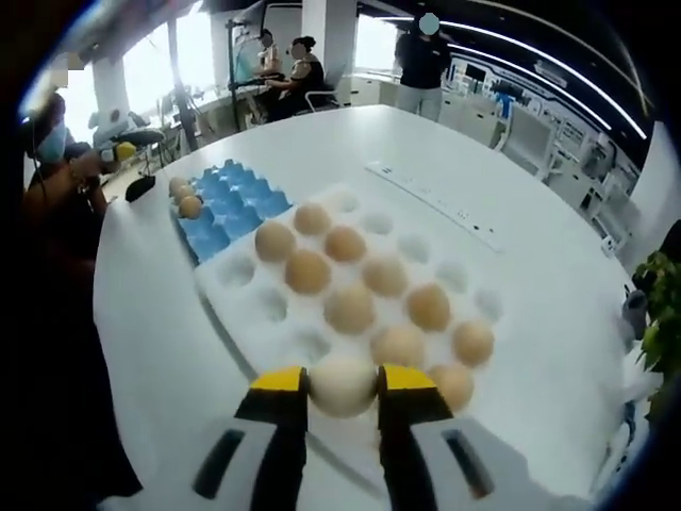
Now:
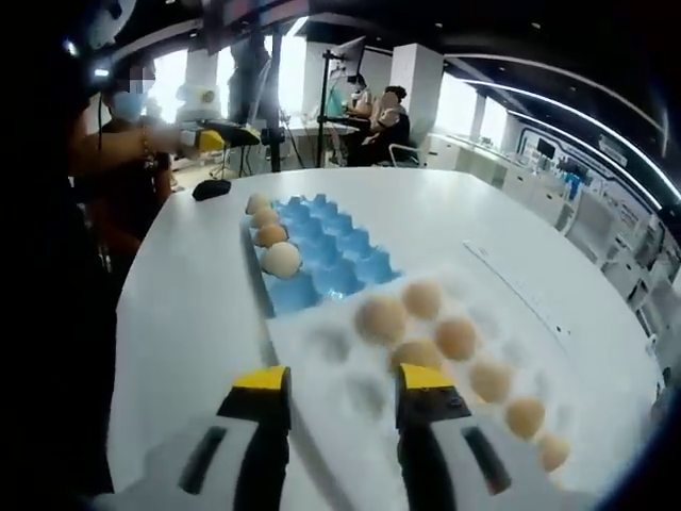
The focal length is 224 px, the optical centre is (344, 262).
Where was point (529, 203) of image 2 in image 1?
[459, 124]
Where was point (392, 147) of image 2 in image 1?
[308, 95]
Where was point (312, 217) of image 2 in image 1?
[220, 181]
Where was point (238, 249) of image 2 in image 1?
[171, 228]
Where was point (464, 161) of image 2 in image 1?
[388, 94]
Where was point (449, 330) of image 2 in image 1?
[334, 237]
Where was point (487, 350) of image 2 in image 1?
[377, 249]
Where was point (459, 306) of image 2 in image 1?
[347, 217]
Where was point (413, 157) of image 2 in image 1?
[332, 99]
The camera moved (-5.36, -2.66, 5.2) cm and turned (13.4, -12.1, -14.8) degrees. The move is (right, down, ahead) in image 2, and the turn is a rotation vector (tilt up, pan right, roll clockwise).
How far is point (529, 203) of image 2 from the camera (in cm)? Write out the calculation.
Match in image 1: (459, 124)
Lens distortion: too large to triangulate
Depth by eye ≈ 172.1 cm
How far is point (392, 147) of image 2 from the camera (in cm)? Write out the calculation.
Match in image 1: (308, 95)
Lens distortion: too large to triangulate
Depth by eye ≈ 182.4 cm
